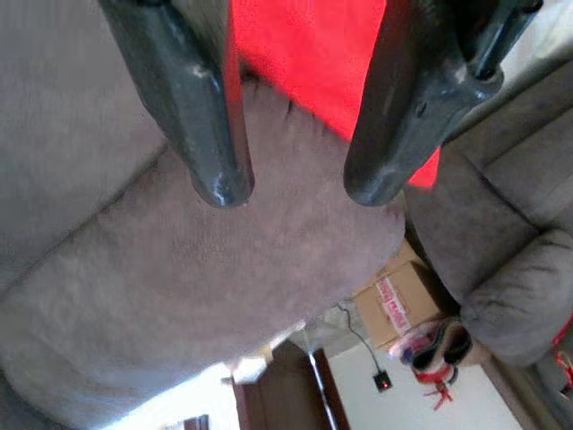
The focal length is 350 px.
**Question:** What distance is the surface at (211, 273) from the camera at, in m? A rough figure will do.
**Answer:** 0.36

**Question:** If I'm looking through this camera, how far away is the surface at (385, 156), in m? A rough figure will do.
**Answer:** 0.08

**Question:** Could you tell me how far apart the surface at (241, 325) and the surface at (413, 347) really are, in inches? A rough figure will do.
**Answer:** 30

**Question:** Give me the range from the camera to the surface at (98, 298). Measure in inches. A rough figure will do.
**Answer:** 15

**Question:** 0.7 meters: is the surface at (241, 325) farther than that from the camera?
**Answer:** No

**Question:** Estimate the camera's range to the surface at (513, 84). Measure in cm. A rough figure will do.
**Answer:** 101

